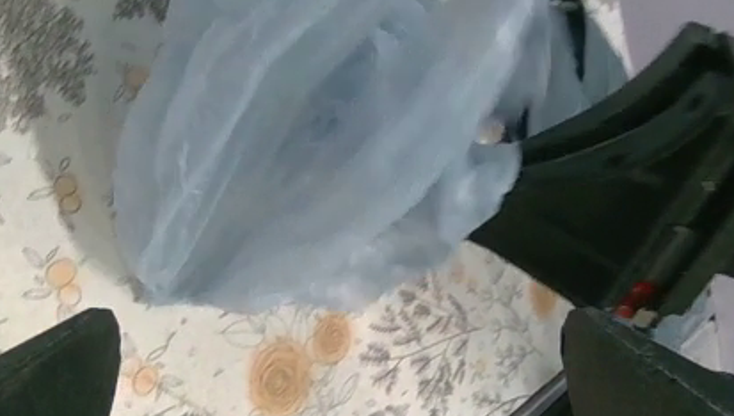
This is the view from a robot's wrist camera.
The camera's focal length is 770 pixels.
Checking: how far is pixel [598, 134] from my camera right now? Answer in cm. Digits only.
29.2
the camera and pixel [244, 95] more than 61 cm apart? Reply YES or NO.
NO.
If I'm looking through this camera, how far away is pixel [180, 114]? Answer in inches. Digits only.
10.1
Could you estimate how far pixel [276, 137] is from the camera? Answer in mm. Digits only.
263
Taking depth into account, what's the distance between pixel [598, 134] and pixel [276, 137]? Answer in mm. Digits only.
122
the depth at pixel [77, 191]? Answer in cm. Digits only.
31.7
